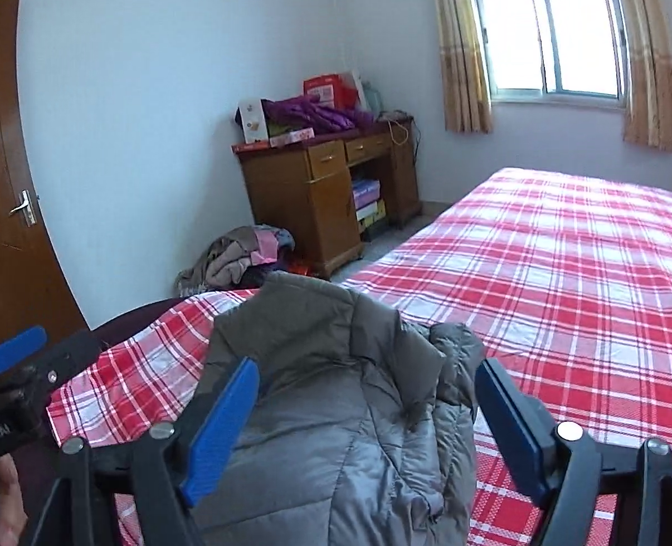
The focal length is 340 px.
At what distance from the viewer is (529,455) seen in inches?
2.57

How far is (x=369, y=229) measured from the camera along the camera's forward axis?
1950mm

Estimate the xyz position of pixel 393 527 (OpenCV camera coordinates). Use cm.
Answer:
(3.1, 15.3, 16.1)

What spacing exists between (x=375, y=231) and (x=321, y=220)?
20.89 inches

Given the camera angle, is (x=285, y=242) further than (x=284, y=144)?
Yes

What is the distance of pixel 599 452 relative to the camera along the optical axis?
5.6 cm

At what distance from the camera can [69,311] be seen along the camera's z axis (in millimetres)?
1112

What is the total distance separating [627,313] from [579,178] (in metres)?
0.857

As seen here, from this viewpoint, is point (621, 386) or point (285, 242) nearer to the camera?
point (621, 386)

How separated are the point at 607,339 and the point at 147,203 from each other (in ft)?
5.535

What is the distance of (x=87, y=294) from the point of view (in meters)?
1.260

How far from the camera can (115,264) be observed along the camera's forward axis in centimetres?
134.7

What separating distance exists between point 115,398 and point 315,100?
173.1 centimetres

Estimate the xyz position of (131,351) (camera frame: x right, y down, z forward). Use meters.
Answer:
(-0.326, 0.122, 0.460)

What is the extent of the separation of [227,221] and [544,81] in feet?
6.262

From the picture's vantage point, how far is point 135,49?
113.4 cm

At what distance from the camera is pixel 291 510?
174mm

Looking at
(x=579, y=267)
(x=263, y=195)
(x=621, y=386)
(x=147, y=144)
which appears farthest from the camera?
(x=263, y=195)

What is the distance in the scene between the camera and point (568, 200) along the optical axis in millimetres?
768

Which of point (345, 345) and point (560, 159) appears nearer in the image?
point (345, 345)

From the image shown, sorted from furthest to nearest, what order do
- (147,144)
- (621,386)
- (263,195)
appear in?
(263,195)
(147,144)
(621,386)

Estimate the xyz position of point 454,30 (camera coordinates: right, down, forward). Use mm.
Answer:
(632, -1361, 1466)

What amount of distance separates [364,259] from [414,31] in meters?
1.461
